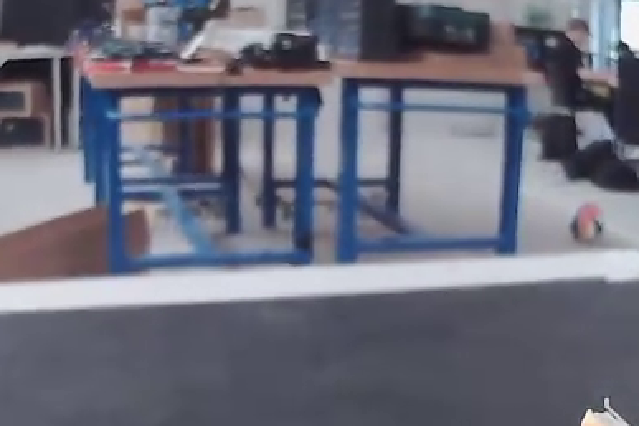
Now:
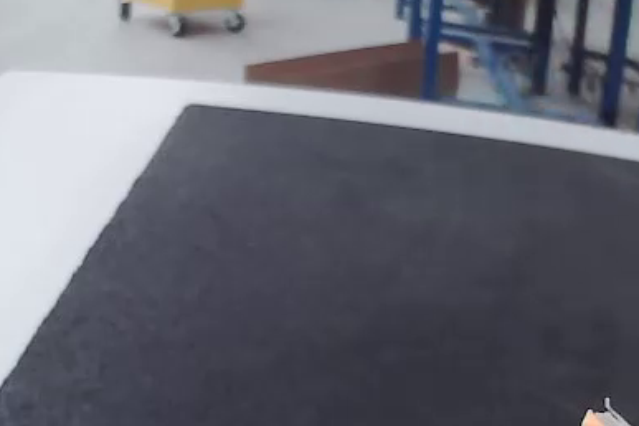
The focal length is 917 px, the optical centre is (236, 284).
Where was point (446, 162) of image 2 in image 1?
[102, 339]
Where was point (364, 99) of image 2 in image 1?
[25, 288]
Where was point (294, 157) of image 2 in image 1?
out of view
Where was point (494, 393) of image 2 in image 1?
out of view
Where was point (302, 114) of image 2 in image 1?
out of view
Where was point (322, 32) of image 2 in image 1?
[13, 209]
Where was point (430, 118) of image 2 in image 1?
[88, 295]
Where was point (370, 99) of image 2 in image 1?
[31, 287]
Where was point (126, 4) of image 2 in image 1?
out of view
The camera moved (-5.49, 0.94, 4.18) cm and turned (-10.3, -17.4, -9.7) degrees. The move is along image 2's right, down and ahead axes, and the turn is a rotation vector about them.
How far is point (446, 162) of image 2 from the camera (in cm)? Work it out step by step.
Match in image 1: (102, 339)
Lens distortion: too large to triangulate
Depth ~ 85.7 cm
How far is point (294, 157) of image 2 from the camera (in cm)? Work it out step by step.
Match in image 1: out of view, so can't triangulate
Depth ~ 83.9 cm
